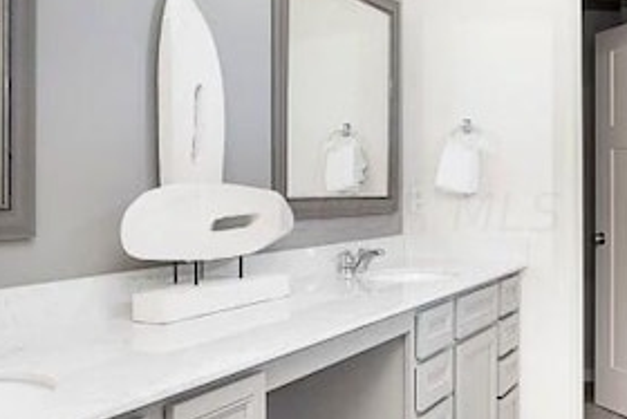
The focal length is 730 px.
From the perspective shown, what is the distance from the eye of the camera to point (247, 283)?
1.97 metres

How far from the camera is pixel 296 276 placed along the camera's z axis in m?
2.49

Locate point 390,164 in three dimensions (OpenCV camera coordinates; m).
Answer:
(0.33, -0.19, 3.07)

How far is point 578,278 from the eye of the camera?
289cm

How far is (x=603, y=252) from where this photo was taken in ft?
12.0

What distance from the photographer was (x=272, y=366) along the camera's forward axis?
153cm

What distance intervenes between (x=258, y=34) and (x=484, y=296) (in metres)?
1.16

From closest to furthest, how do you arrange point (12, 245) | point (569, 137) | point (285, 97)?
1. point (12, 245)
2. point (285, 97)
3. point (569, 137)

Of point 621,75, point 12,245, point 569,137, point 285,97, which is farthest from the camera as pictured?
point 621,75

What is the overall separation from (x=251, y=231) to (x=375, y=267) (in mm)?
1032

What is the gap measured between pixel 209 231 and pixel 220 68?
538mm

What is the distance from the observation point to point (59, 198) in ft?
5.67

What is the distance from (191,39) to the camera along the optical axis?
77.2 inches

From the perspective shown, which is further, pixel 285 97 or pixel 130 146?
pixel 285 97

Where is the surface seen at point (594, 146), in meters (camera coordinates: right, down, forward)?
(1.55, -0.35, 3.85)

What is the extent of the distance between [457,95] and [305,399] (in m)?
1.50

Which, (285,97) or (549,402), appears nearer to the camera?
(285,97)

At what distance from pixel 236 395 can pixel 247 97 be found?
3.69 ft

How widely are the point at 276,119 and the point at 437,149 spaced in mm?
964

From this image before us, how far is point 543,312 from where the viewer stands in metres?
2.89

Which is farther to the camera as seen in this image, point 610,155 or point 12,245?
point 610,155

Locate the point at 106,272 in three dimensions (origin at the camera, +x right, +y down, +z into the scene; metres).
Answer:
(-0.48, 0.15, 1.83)

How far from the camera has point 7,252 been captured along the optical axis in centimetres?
163
